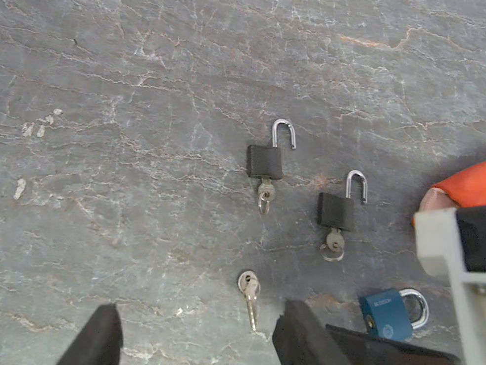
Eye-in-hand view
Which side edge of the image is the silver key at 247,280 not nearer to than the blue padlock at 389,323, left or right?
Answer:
right
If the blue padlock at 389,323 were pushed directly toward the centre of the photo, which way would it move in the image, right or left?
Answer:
left
